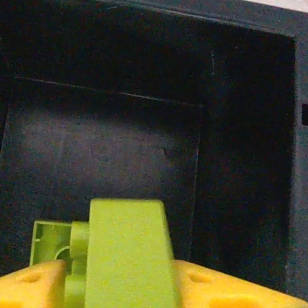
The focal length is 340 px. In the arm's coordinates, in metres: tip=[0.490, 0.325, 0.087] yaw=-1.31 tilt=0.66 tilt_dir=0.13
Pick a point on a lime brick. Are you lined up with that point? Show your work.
Lime brick: at (127, 269)
Going straight down, the gripper lands at: (116, 277)
Error right in the picture ≈ 0.000 m
Error up in the picture ≈ 0.005 m
Picture right, in the arm's axes = (cos(yaw), sin(yaw)) = (cos(-1.31), sin(-1.31)) = (0.258, -0.966)
Picture up, in the arm's axes = (-sin(yaw), cos(yaw)) = (0.966, 0.258)
Move = error right × picture right + error up × picture up = 0.000 × (0.258, -0.966) + 0.005 × (0.966, 0.258) = (0.005, 0.001) m
Goal = tip + move = (0.490, 0.325) + (0.005, 0.001) = (0.495, 0.326) m
Distance to move = √(0.005² + 0.001²) = 0.005 m
Lined up (within 0.02 m)? 0.005 < 0.02, so yes
